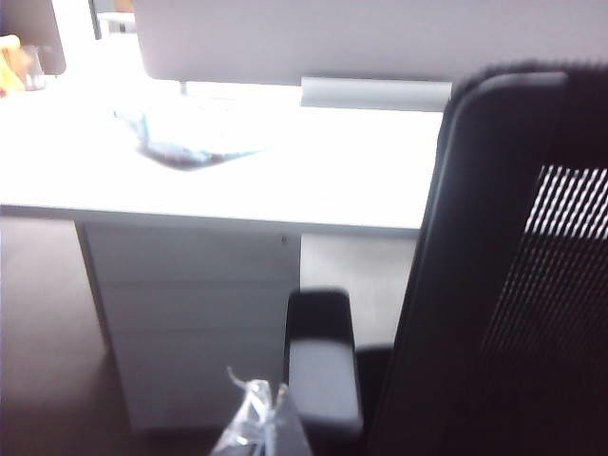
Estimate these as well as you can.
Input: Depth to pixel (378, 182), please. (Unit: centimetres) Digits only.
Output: 64.6
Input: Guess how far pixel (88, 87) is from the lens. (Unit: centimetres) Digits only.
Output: 111.1
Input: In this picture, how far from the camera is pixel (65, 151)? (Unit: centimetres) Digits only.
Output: 71.4
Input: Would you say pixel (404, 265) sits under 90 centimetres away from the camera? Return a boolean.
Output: False
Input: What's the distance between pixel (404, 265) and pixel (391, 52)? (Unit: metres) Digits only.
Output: 0.977
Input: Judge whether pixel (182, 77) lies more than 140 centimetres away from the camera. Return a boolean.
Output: False
